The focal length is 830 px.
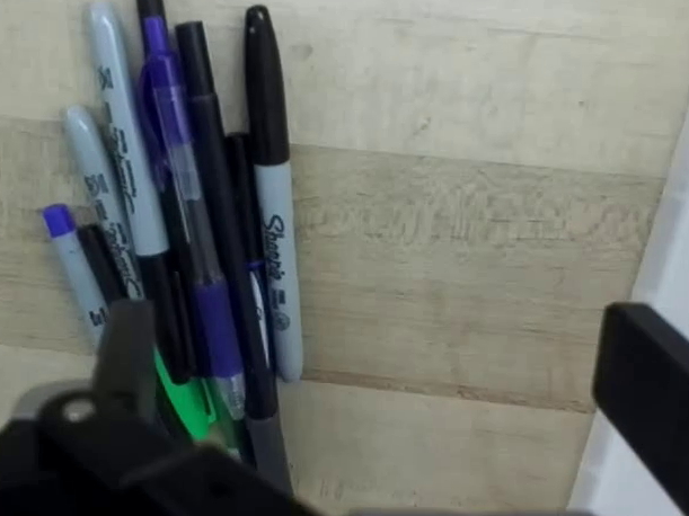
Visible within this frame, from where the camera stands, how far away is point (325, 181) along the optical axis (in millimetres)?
288

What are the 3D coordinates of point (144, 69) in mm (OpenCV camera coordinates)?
(-63, -60, 255)

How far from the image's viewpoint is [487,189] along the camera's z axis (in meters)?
0.290

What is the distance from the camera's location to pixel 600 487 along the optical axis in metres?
0.334

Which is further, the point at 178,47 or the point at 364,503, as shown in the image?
the point at 364,503

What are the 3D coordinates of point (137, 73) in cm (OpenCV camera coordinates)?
(-6.9, -6.2, 26.8)

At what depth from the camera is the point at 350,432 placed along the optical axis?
0.328 meters

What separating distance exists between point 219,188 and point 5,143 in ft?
0.266

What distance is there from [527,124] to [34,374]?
0.679 ft

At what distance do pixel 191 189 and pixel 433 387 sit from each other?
0.122 m

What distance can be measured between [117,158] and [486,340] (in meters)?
0.148

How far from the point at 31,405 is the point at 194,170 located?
12.9cm

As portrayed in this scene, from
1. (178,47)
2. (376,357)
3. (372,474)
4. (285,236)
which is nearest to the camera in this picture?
(178,47)

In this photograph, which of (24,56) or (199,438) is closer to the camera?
(24,56)

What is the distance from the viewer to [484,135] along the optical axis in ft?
0.928

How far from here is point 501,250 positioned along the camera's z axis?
0.299 metres

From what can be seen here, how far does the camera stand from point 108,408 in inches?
4.41

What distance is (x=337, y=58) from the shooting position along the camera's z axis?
27.1 centimetres

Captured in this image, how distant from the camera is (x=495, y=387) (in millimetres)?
320

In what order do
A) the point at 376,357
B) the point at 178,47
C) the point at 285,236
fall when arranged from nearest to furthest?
the point at 178,47 < the point at 285,236 < the point at 376,357

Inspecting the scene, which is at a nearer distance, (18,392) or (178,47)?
(178,47)

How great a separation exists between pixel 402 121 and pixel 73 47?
0.369ft

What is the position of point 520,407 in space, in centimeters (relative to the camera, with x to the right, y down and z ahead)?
(6.5, 5.6, 32.4)
